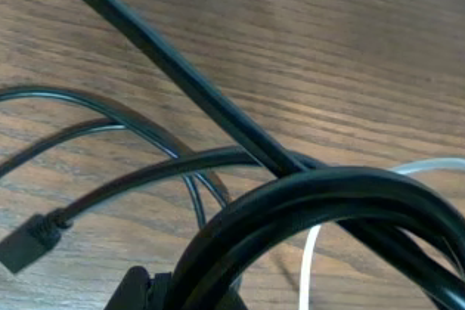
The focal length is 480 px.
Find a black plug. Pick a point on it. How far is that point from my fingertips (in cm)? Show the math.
Where the fingertips would meet: pixel (172, 296), depth ≈ 9.5 cm
Black plug: pixel (31, 241), depth ≈ 22.7 cm
Forward = object depth - fingertip depth = 22.7 - 9.5 = 13.2 cm
Right of the fingertips ≈ -6.8 cm
Down from the fingertips ≈ 2.1 cm
Distance = √(forward² + right² + down²) = √(13.2² + (-6.8)² + 2.1²) = 15.0 cm
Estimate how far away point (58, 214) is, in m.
0.232
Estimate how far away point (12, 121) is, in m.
0.231
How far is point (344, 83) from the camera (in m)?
0.280
